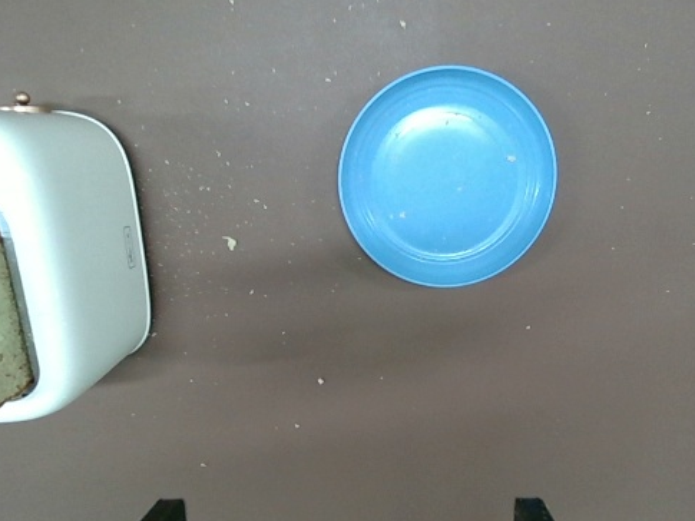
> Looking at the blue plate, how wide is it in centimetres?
20.0 centimetres
